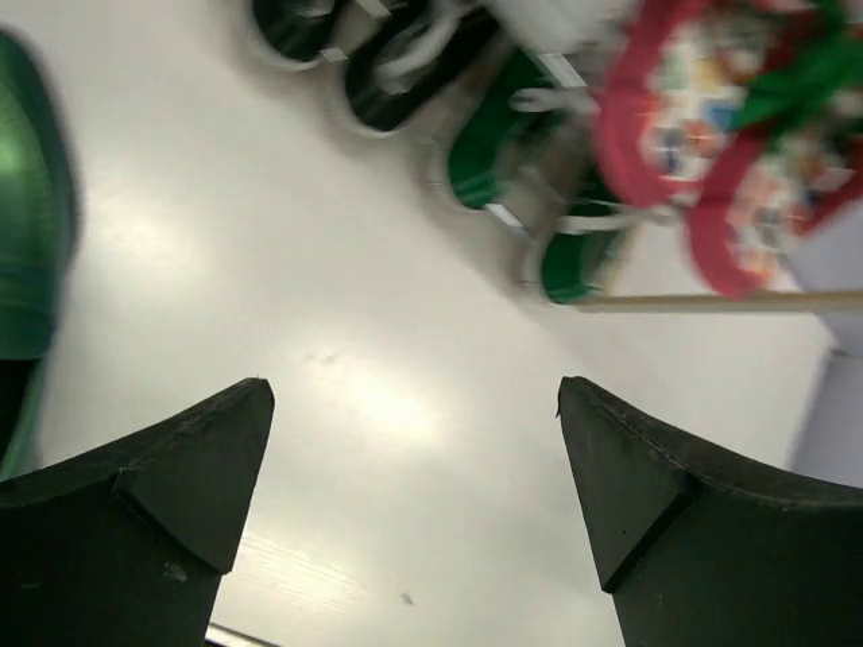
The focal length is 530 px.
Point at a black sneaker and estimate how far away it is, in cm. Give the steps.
Pixel: (424, 46)
Opposite edges: (379, 30), (440, 91)
Size in the image = sqrt((440 - 379)^2 + (91 - 30)^2) = 86 px
Actual size: about 6.3 cm
Distance = focal length * actual size / size in the image = 530 * 6.3 / 86 = 38.8 cm
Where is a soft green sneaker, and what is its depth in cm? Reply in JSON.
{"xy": [37, 185], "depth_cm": 28.6}
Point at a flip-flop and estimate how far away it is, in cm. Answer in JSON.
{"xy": [672, 95], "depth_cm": 30.3}
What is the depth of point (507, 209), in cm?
52.9
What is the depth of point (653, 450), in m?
0.090
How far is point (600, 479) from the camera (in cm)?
11.7
